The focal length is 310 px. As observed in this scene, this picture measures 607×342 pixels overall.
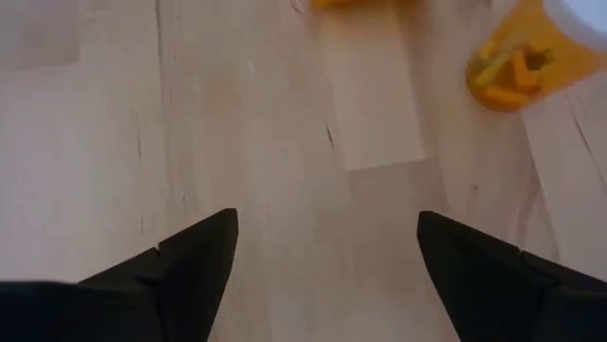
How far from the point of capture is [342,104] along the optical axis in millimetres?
162

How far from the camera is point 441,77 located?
16.1 cm

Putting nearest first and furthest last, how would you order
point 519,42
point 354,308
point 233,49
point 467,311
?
point 467,311, point 519,42, point 354,308, point 233,49

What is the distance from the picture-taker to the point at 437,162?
15.5 centimetres

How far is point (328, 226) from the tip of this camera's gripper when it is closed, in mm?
44

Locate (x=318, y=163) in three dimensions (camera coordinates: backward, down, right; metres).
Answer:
(-0.157, -0.005, 0.006)

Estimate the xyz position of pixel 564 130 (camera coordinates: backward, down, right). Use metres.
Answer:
(-0.154, -0.022, 0.132)

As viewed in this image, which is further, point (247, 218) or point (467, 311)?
point (247, 218)

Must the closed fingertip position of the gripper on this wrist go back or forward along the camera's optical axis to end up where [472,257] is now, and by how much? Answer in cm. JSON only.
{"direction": "back", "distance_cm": 3.2}

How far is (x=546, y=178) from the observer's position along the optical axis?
5.95 inches

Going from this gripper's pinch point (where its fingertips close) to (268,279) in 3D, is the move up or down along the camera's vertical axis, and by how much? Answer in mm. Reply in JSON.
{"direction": "down", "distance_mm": 32}

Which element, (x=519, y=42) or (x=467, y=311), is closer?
(x=467, y=311)

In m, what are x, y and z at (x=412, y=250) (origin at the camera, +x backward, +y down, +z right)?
(-0.149, 0.037, 0.052)

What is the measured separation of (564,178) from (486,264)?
0.12 m

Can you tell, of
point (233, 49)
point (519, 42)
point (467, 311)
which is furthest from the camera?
point (233, 49)

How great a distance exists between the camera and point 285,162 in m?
0.16

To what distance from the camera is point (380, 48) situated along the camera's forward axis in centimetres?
16.5

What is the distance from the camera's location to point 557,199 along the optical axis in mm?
149

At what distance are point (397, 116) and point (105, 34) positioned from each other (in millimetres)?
170

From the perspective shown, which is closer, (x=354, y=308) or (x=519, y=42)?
(x=519, y=42)

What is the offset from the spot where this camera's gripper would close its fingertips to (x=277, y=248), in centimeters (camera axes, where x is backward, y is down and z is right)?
(-4.2, 1.8, -2.4)

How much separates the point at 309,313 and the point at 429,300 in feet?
0.19

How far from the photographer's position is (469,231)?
3.41 inches

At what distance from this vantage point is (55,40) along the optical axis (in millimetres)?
175

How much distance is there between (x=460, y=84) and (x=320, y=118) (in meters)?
0.08

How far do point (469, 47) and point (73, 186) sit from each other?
22.4 cm
